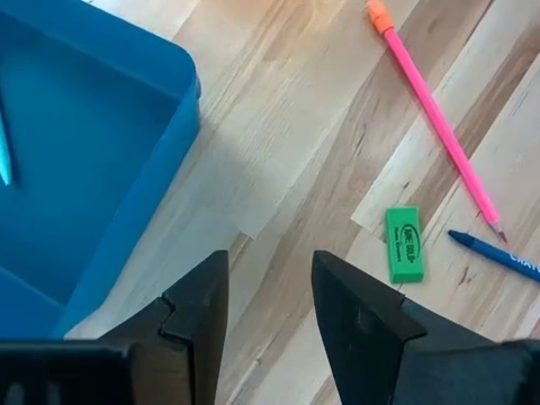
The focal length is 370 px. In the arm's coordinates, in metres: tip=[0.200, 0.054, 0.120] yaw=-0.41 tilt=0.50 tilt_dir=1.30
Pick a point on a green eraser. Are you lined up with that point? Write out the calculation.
Green eraser: at (402, 215)
Going straight down, the gripper lands at: (275, 262)
Error right in the image ~ 0.084 m
Error up in the image ~ 0.030 m
Image right, in the arm's axes = (cos(yaw), sin(yaw)) = (cos(-0.41), sin(-0.41)) = (0.917, -0.399)
Image up, in the arm's axes = (-sin(yaw), cos(yaw)) = (0.399, 0.917)
Move = error right * image right + error up * image up = 0.084 * (0.917, -0.399) + 0.030 * (0.399, 0.917) = (0.089, -0.006) m
Target = tip + move = (0.200, 0.054) + (0.089, -0.006) = (0.289, 0.048) m
Length of the move = sqrt(0.089**2 + (-0.006)**2) = 0.089 m
Lined up (within 0.02 m)? 0.089 >= 0.02, so no
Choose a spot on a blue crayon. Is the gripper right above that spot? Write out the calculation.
Blue crayon: at (474, 243)
Going straight down, the gripper lands at: (275, 262)
Error right in the image ~ 0.127 m
Error up in the image ~ 0.012 m
Image right, in the arm's axes = (cos(yaw), sin(yaw)) = (cos(-0.41), sin(-0.41)) = (0.917, -0.399)
Image up, in the arm's axes = (-sin(yaw), cos(yaw)) = (0.399, 0.917)
Move = error right * image right + error up * image up = 0.127 * (0.917, -0.399) + 0.012 * (0.399, 0.917) = (0.121, -0.040) m
Target = tip + move = (0.200, 0.054) + (0.121, -0.040) = (0.321, 0.014) m
Length of the move = sqrt(0.121**2 + (-0.040)**2) = 0.127 m
Lined up (within 0.02 m)? 0.127 >= 0.02, so no
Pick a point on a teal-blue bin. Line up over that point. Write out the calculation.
Teal-blue bin: at (7, 254)
Going straight down, the gripper lands at: (275, 262)
Error right in the image ~ -0.188 m
Error up in the image ~ 0.007 m
Image right, in the arm's axes = (cos(yaw), sin(yaw)) = (cos(-0.41), sin(-0.41)) = (0.917, -0.399)
Image up, in the arm's axes = (-sin(yaw), cos(yaw)) = (0.399, 0.917)
Move = error right * image right + error up * image up = -0.188 * (0.917, -0.399) + 0.007 * (0.399, 0.917) = (-0.170, 0.081) m
Target = tip + move = (0.200, 0.054) + (-0.170, 0.081) = (0.030, 0.135) m
Length of the move = sqrt((-0.170)**2 + 0.081**2) = 0.188 m
Already lined up (within 0.02 m)? 0.188 >= 0.02, so no
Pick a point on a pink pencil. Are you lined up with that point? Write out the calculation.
Pink pencil: at (424, 95)
Going straight down, the gripper lands at: (275, 262)
Error right in the image ~ 0.102 m
Error up in the image ~ 0.111 m
Image right, in the arm's axes = (cos(yaw), sin(yaw)) = (cos(-0.41), sin(-0.41)) = (0.917, -0.399)
Image up, in the arm's axes = (-sin(yaw), cos(yaw)) = (0.399, 0.917)
Move = error right * image right + error up * image up = 0.102 * (0.917, -0.399) + 0.111 * (0.399, 0.917) = (0.138, 0.061) m
Target = tip + move = (0.200, 0.054) + (0.138, 0.061) = (0.338, 0.115) m
Length of the move = sqrt(0.138**2 + 0.061**2) = 0.151 m
Lined up (within 0.02 m)? 0.151 >= 0.02, so no
